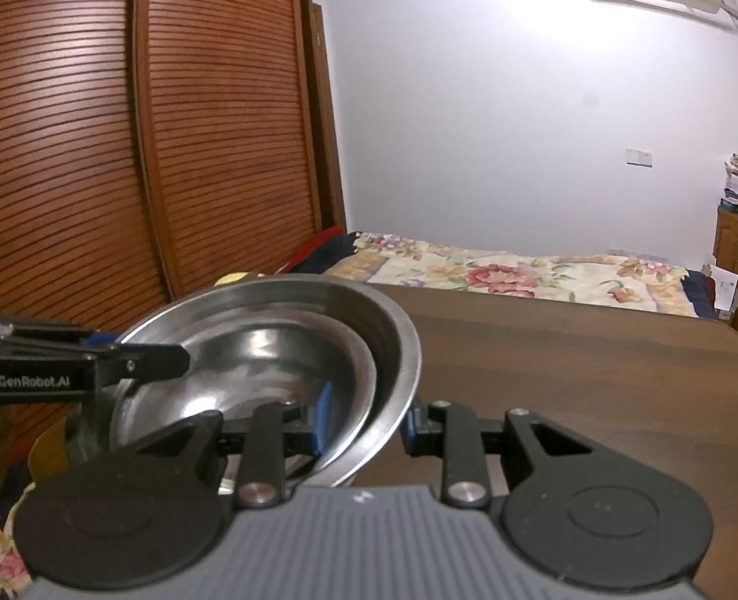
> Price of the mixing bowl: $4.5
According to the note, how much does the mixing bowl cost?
$4.5
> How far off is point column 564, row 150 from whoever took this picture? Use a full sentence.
Point column 564, row 150 sits 166.7 cm from the camera.
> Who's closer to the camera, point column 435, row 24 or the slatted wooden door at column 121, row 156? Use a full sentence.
Weighing point column 435, row 24 against the slatted wooden door at column 121, row 156 for camera distance, the nearer is the slatted wooden door at column 121, row 156.
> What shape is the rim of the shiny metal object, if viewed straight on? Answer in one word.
Round
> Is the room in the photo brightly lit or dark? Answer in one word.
Bright
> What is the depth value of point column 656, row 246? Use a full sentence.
The camera is separated from point column 656, row 246 by 157.9 cm.
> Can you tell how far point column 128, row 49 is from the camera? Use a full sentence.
The distance from the camera to point column 128, row 49 is 59.2 cm.
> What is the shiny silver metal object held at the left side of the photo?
It is a metal bowl.
